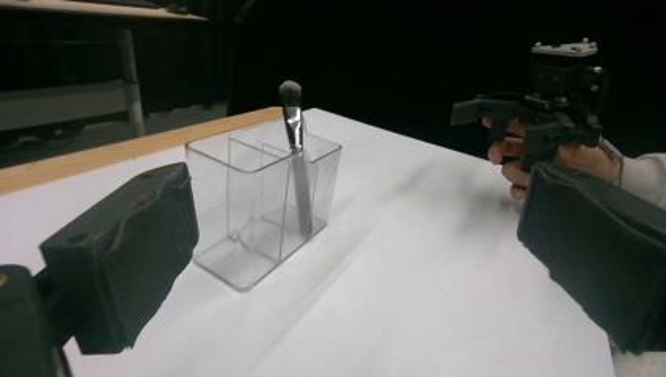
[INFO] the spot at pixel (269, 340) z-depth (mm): 226
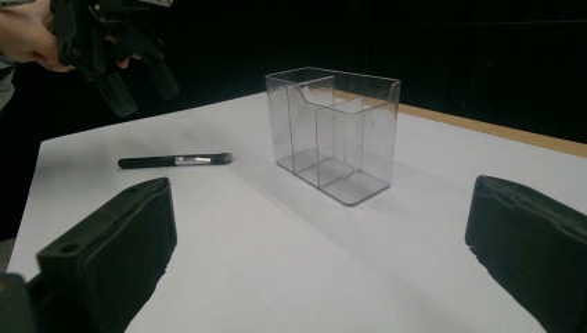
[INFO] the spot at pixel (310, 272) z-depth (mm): 203
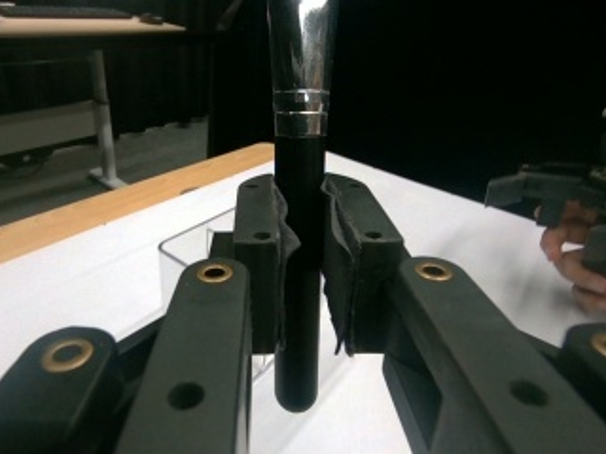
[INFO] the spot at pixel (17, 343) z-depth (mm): 285
